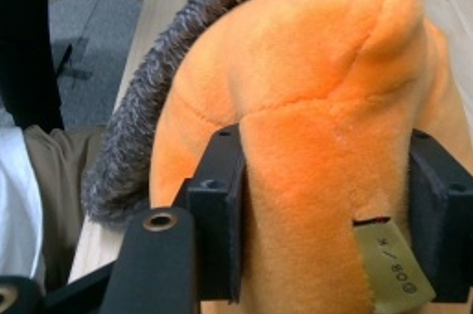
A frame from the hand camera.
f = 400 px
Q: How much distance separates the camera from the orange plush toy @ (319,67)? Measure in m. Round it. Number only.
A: 0.08
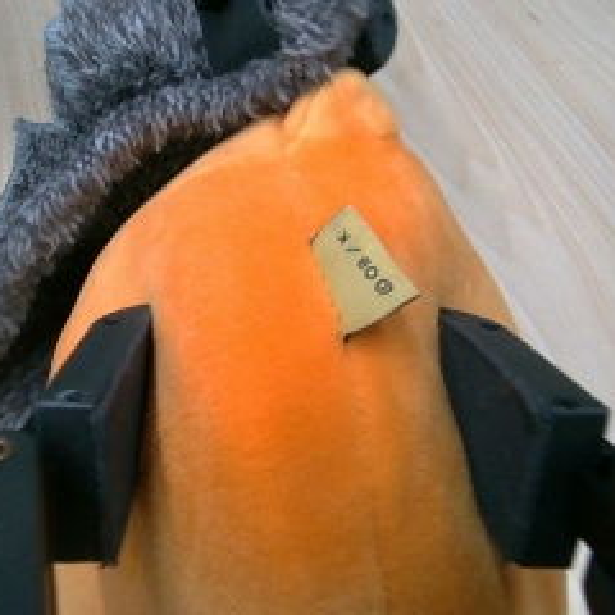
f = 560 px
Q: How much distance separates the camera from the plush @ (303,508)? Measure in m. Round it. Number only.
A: 0.07
